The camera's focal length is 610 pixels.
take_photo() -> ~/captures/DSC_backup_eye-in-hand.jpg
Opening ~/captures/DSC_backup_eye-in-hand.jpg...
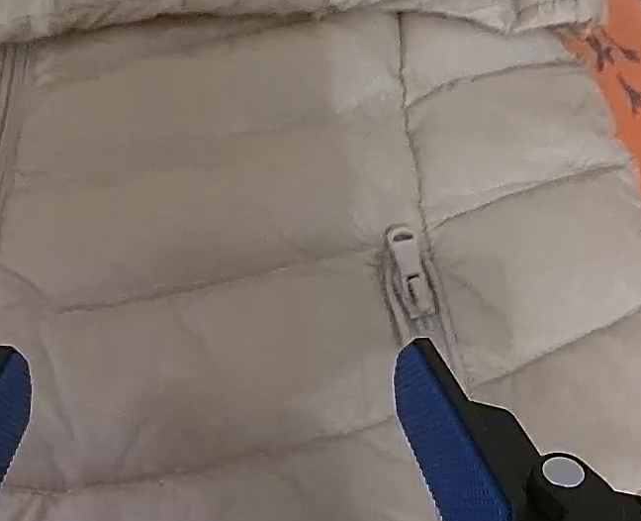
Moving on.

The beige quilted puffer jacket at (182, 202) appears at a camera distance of 16.7 cm.
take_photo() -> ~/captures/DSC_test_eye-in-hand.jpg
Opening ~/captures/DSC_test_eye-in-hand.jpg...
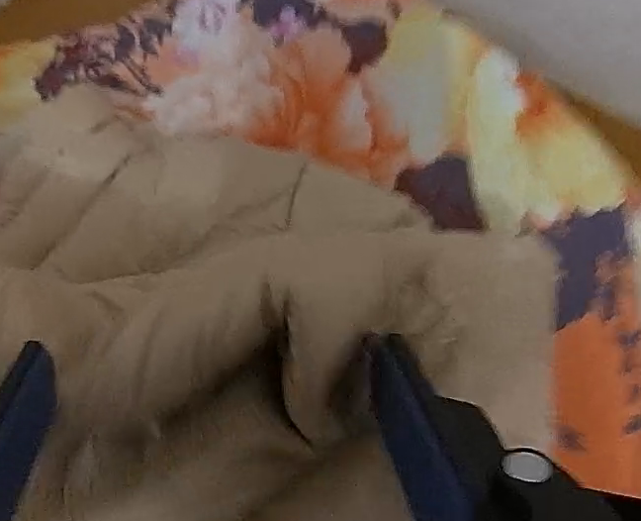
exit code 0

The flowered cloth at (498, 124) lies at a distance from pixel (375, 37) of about 7.9 cm.
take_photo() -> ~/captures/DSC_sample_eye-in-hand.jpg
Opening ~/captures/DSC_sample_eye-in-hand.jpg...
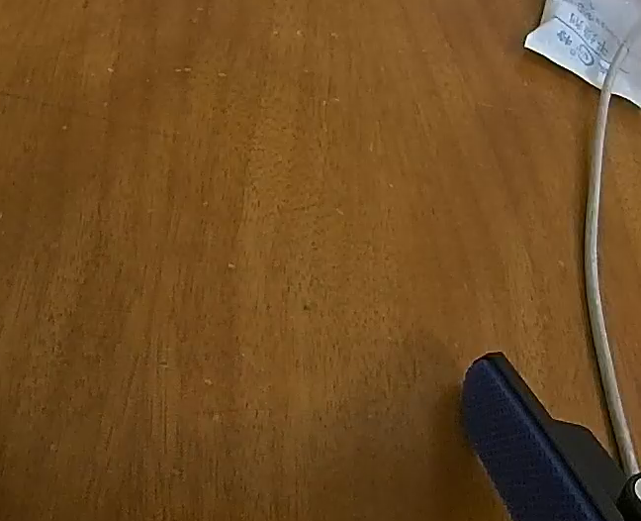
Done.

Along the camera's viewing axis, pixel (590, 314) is 14.5 cm out.
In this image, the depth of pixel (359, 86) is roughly 17.5 cm.
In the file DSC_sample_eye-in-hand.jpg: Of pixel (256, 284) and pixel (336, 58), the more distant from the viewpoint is pixel (336, 58).
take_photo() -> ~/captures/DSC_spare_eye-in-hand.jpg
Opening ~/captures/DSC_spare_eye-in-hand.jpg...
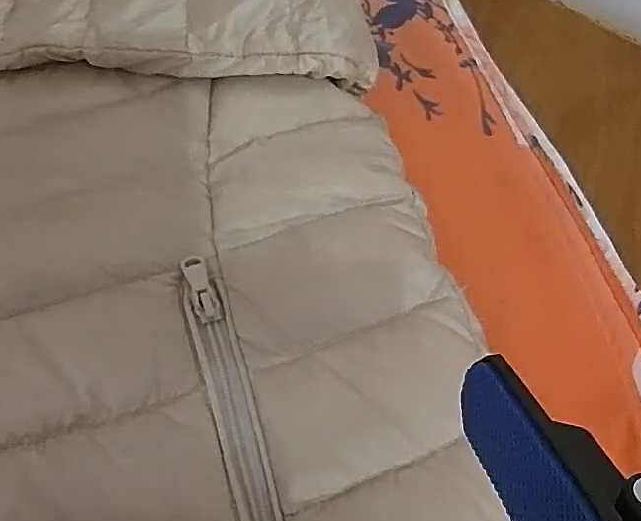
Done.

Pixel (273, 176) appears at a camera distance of 19.4 cm.
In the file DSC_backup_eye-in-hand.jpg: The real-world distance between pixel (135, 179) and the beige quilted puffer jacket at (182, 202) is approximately 1.7 cm.
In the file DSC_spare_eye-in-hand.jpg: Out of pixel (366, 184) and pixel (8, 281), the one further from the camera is pixel (366, 184).
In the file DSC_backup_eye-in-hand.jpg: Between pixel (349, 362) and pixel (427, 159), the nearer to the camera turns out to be pixel (349, 362).
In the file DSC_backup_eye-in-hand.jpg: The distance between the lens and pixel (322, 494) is 13.7 cm.
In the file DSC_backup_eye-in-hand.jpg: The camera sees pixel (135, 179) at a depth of 17.0 cm.
